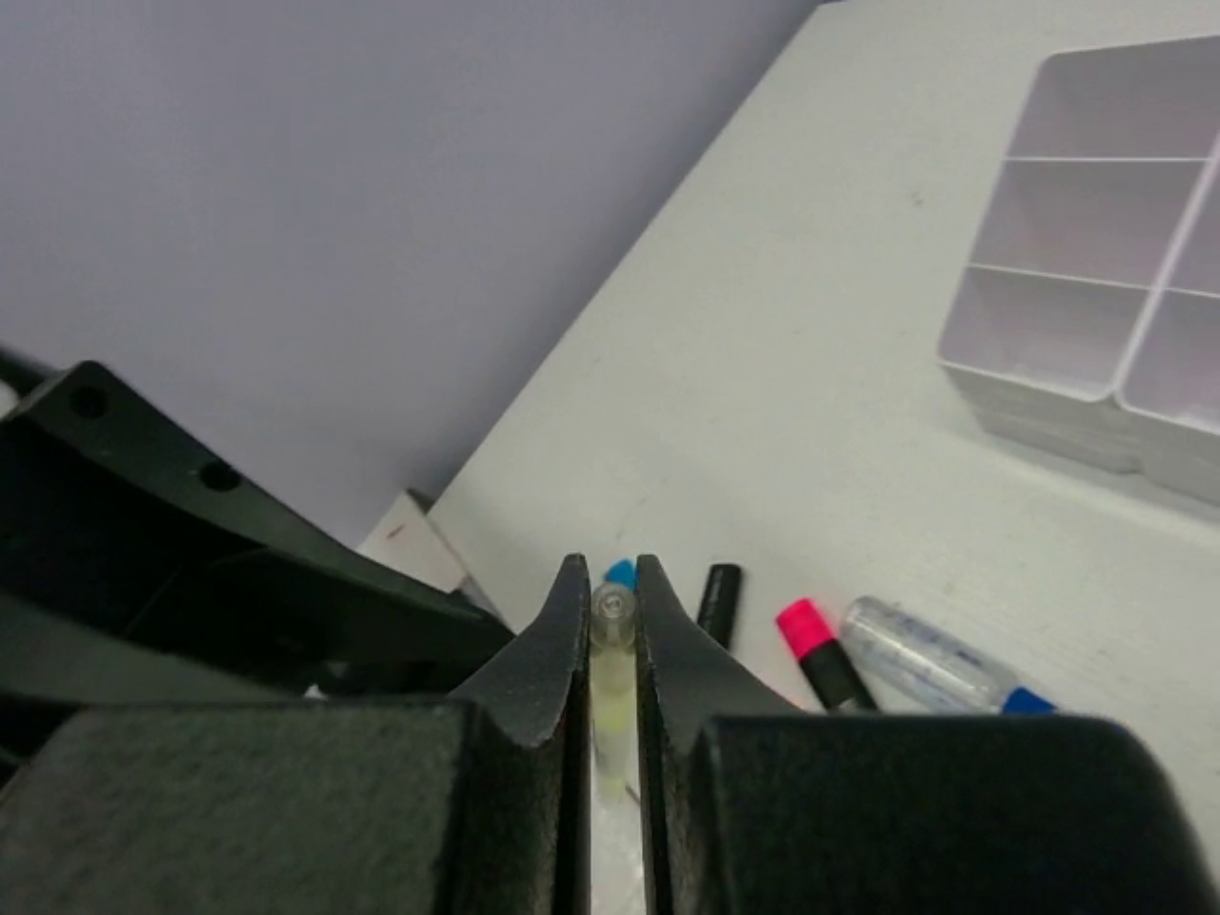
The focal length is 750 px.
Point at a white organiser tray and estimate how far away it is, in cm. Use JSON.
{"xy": [1081, 332], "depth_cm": 37.2}
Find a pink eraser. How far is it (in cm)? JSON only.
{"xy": [803, 624], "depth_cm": 42.7}
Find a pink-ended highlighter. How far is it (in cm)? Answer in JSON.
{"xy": [824, 662], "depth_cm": 40.9}
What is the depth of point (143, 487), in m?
0.17
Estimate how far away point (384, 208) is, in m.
0.70
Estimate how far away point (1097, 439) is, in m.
0.36
